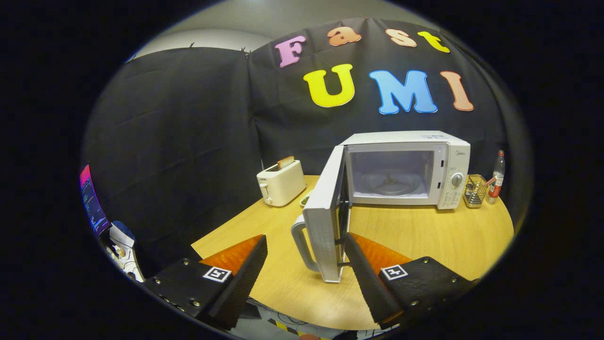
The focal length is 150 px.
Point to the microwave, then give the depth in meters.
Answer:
[406,167], 0.559 meters

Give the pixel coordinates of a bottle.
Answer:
(499, 177)

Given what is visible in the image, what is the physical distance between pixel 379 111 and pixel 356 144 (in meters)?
0.48

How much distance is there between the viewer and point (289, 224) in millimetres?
503

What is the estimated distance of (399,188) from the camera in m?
0.48

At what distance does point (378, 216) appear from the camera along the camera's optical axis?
1.401 feet

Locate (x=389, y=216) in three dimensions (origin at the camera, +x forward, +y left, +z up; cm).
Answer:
(41.6, -25.8, -14.1)

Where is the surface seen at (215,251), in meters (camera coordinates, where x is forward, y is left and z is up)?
(0.398, 0.308, -0.292)

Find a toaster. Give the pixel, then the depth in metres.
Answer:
(281,182), 0.611 metres

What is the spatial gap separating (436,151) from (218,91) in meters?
1.15

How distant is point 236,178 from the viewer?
0.94m

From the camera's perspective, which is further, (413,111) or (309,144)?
(309,144)

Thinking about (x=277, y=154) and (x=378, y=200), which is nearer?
(x=378, y=200)

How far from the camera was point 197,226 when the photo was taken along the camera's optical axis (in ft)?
2.34

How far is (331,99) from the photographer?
0.80 meters

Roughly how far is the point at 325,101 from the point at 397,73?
1.587 ft

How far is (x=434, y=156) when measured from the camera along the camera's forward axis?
31.1 cm

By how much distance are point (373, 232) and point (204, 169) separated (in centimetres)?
89.3

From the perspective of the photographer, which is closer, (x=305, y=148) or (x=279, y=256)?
(x=279, y=256)

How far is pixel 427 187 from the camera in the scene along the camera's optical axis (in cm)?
38.8

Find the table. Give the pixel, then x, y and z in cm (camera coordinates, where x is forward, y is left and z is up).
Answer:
[424,241], at (27.4, -30.5, -19.1)
